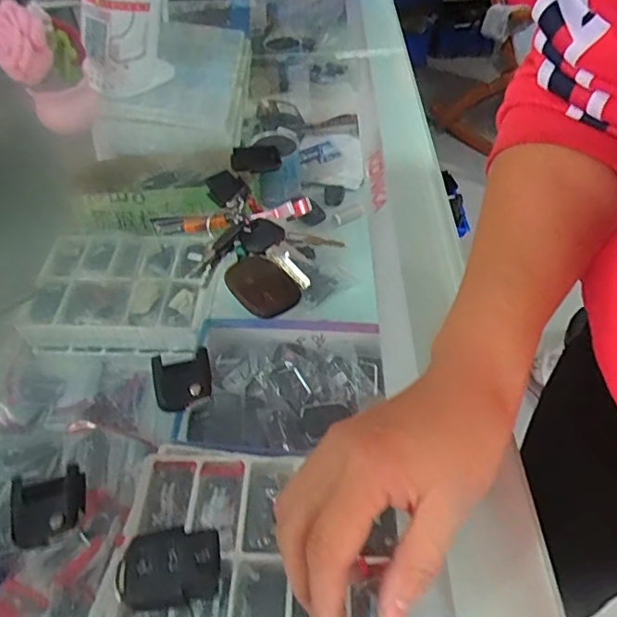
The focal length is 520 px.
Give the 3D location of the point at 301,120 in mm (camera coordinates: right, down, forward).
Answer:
(-15, -368, 1014)

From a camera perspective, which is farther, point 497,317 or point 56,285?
point 56,285

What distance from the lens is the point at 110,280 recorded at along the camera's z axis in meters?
0.68

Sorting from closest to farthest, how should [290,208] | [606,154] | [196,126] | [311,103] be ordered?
1. [606,154]
2. [290,208]
3. [196,126]
4. [311,103]

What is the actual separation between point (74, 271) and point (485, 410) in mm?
607

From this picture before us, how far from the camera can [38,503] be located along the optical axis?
250 millimetres

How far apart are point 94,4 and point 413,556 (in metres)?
0.56

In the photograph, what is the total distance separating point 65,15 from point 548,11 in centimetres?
62.4

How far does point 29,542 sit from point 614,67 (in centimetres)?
36.3

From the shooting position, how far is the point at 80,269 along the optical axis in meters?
0.68

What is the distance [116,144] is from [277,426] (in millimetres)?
496

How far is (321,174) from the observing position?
90.1 cm

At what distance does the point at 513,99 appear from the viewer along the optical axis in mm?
306

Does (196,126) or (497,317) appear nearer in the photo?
(497,317)

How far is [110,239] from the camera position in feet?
2.42

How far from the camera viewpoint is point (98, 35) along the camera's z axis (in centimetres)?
50.7

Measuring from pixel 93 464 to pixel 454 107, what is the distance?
5.555ft

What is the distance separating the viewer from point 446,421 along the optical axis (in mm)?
213

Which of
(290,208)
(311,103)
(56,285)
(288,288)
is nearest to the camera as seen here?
(288,288)

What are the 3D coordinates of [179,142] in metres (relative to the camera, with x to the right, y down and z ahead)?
(-0.212, -0.273, 0.851)

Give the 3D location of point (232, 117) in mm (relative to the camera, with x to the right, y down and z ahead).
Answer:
(-132, -334, 900)

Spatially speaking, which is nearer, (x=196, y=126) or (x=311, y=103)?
(x=196, y=126)

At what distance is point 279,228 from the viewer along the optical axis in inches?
15.45
